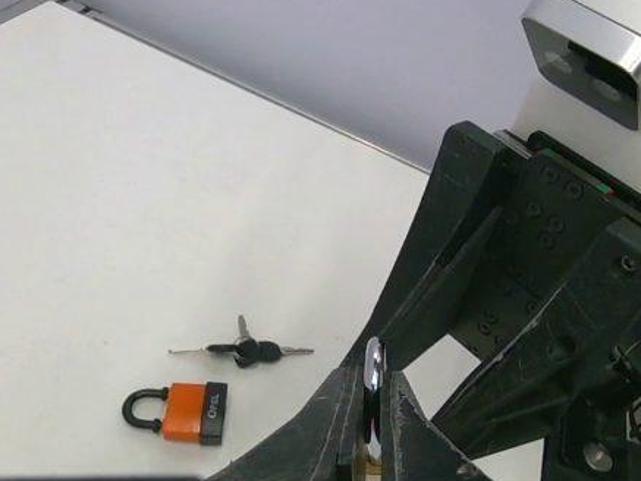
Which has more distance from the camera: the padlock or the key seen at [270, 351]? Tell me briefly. The key, by depth.
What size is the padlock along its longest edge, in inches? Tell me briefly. around 2.9 inches
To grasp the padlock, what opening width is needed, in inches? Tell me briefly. Roughly 1.7 inches.
